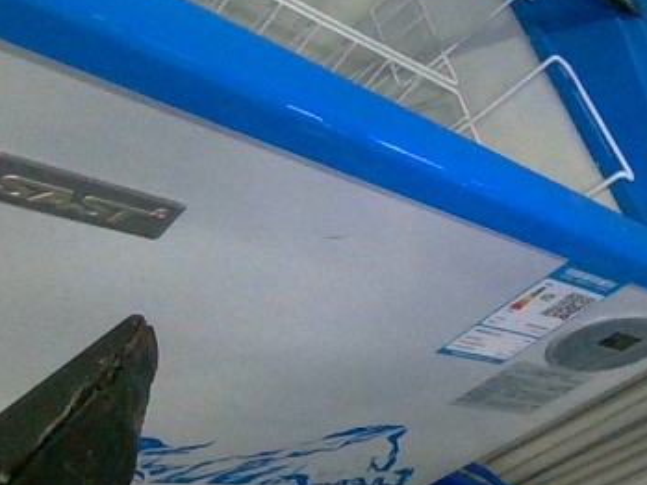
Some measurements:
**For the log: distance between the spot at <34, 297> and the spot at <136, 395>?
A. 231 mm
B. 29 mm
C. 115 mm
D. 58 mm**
A

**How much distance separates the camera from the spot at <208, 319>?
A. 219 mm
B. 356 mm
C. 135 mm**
B

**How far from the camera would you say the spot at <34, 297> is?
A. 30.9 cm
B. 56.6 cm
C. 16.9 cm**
A

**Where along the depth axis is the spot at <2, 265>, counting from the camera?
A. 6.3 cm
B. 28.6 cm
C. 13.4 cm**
B

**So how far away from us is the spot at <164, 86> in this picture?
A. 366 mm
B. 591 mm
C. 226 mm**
C

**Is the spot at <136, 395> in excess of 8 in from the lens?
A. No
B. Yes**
A

